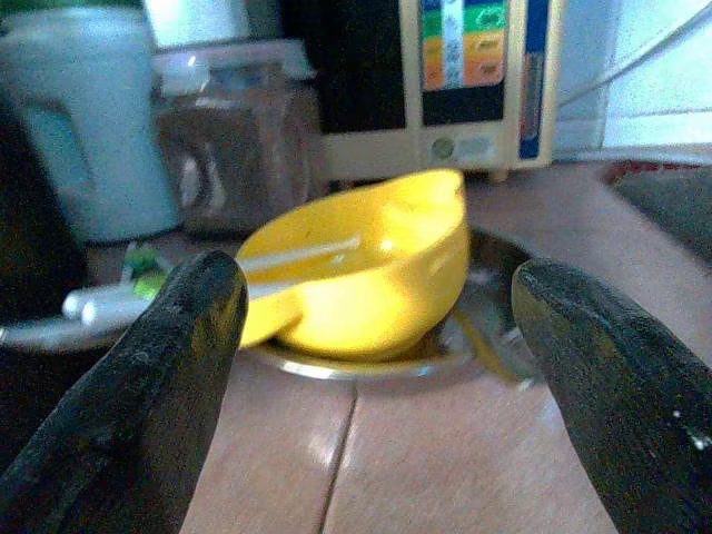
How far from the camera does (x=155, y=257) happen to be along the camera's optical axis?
35.7 cm

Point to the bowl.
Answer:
(367, 268)

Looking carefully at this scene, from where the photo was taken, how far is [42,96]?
348 mm

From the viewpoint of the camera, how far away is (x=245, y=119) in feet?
1.07

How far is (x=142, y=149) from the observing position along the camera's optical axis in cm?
37.1

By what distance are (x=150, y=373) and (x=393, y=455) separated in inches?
4.99

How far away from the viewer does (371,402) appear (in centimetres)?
19.5

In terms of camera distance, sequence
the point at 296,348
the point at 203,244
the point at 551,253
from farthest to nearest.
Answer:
1. the point at 203,244
2. the point at 551,253
3. the point at 296,348

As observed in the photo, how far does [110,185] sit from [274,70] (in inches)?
6.69

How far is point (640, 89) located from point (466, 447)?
1.723 feet

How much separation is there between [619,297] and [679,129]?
0.58 meters

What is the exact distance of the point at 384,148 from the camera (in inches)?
16.65

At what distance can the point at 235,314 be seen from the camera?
0.09 meters

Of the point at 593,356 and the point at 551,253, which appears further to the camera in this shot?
the point at 551,253

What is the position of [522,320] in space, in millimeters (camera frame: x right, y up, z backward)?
(36, -12, -101)

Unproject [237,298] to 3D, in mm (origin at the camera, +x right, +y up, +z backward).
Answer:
(-25, -7, -93)

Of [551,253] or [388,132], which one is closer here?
[551,253]

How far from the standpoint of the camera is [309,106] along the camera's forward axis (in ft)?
1.22
